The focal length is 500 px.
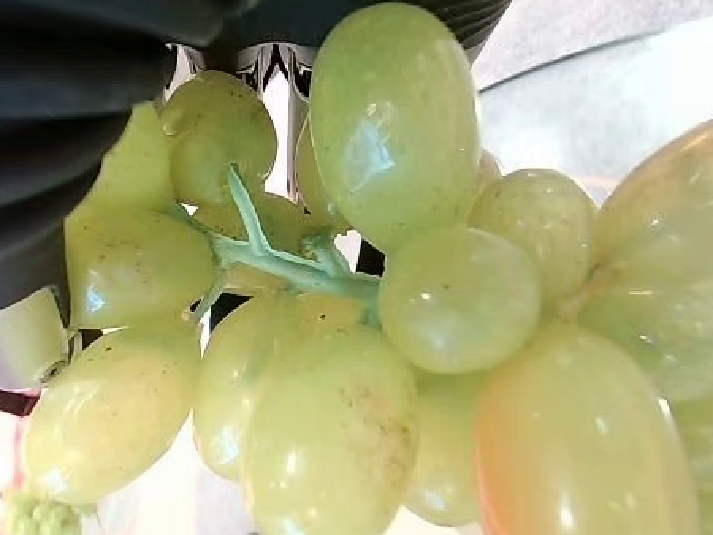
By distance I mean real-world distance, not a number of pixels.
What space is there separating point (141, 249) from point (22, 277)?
0.020 metres

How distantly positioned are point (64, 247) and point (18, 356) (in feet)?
0.062

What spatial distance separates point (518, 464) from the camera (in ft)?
0.227

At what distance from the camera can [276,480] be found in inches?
2.73

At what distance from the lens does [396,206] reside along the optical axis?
0.077 m

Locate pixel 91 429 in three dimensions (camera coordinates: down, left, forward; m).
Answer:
(0.026, 0.043, 0.074)

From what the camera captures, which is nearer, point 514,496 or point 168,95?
point 514,496

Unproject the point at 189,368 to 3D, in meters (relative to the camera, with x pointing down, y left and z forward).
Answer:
(0.018, 0.030, 0.085)

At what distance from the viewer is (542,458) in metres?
0.068

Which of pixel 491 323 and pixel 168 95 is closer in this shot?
pixel 491 323

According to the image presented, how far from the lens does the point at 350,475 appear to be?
69 mm

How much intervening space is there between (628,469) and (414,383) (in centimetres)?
2.8

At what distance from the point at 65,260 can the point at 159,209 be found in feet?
0.067

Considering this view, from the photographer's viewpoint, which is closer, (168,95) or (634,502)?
(634,502)

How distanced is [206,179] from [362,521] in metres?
0.063

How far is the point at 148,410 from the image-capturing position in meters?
0.080

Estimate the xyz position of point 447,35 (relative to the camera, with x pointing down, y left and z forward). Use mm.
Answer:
(-32, -12, 76)

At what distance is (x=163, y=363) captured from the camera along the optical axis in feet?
0.268

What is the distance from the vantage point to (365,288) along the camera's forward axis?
8.5cm

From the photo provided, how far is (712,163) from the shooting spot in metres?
0.079

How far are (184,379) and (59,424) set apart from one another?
0.070 ft
